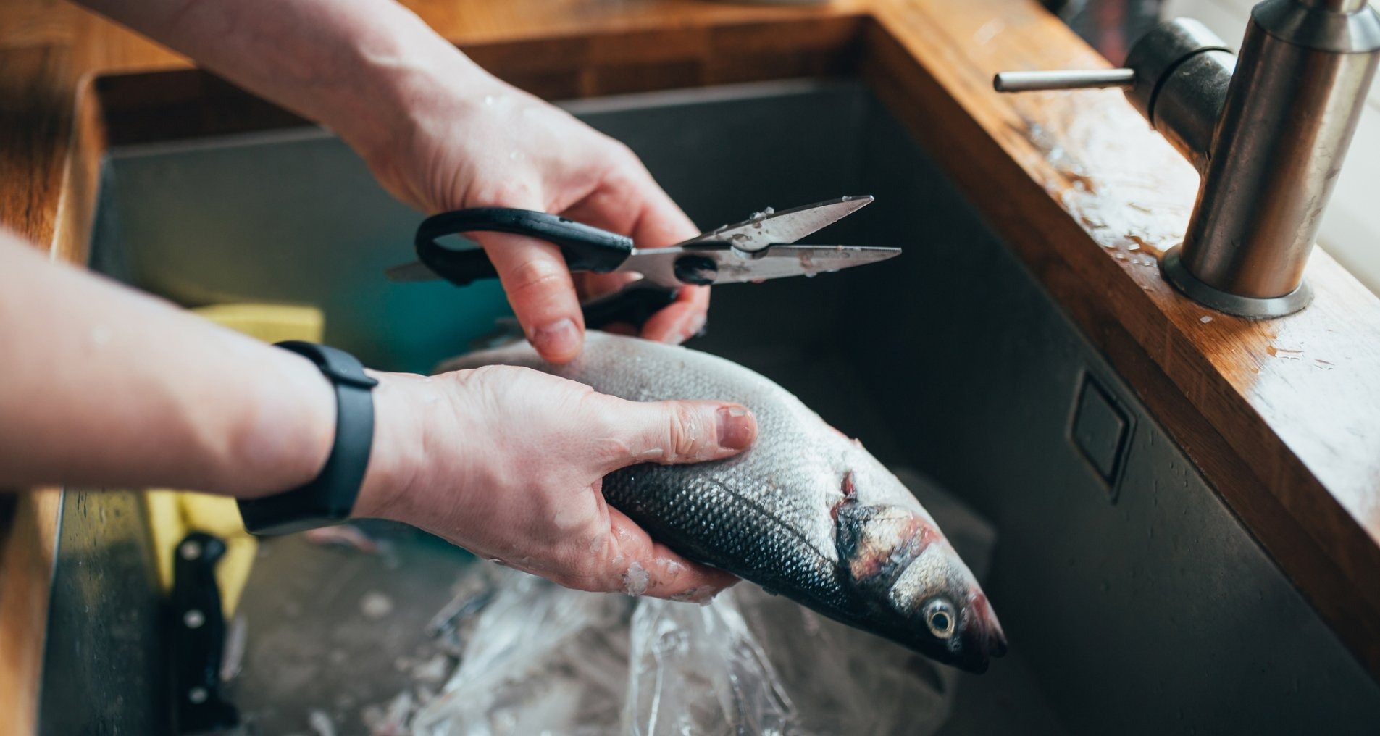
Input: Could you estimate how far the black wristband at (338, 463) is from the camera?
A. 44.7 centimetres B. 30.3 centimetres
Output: A.
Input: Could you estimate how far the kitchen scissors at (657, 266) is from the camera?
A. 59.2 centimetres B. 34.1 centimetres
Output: A.
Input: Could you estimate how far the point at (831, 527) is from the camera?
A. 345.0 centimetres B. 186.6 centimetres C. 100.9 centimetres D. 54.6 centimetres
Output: D.
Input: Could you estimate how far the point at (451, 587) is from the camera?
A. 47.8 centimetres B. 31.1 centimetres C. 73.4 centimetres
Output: C.
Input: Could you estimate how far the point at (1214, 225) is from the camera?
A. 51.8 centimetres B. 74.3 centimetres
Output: A.
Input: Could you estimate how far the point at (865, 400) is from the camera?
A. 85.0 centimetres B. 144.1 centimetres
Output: A.
